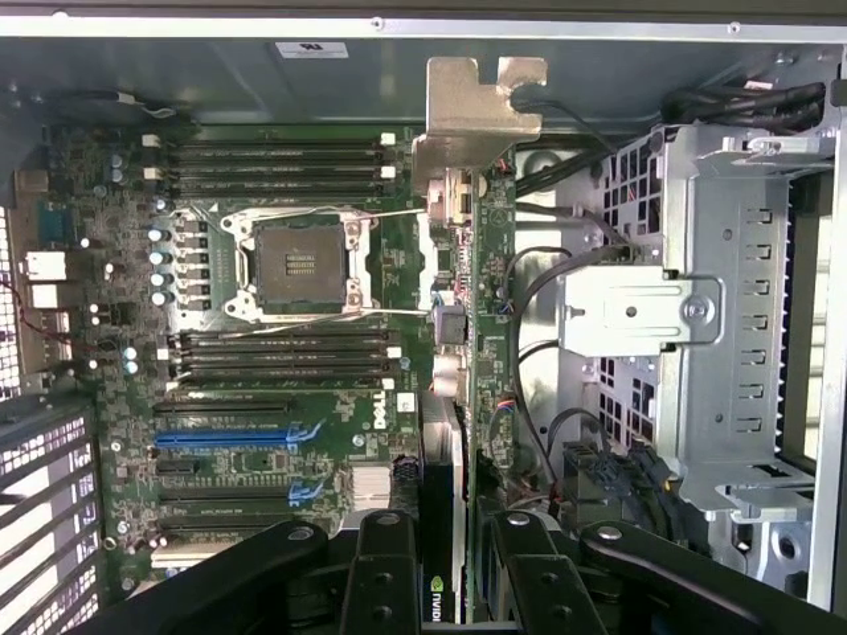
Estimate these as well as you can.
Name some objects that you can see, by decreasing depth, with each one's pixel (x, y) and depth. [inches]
1. black memory slot: [183, 523]; 14.1 in
2. black cable bundle: [549, 176]; 14.1 in
3. black memory slot: [224, 494]; 14.1 in
4. black memory slot: [236, 406]; 13.8 in
5. black memory slot: [369, 338]; 13.7 in
6. green motherboard: [257, 326]; 13.6 in
7. black memory slot: [204, 359]; 13.6 in
8. cpu socket: [293, 263]; 13.5 in
9. blue pcie slot: [293, 437]; 13.5 in
10. black memory slot: [309, 160]; 13.3 in
11. black memory slot: [260, 144]; 13.2 in
12. metal drive cage: [49, 520]; 12.0 in
13. black cable bundle: [798, 109]; 9.3 in

